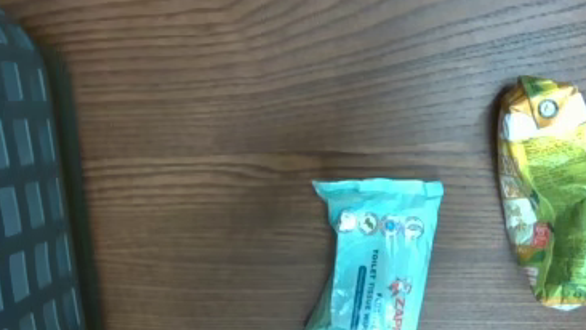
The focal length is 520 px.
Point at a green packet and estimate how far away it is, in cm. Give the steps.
Location: (549, 138)
Opposite edges: (551, 80), (551, 306)
Apparent span = 306 - 80 = 226 px
Physical span: about 13.0 cm
Distance = focal length * physical span / apparent span = 520 * 13.0 / 226 = 29.9 cm
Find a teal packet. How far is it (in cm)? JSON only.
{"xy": [383, 210], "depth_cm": 34.1}
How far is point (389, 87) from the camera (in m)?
0.347
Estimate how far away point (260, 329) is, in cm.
38.6
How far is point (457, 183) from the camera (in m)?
0.354
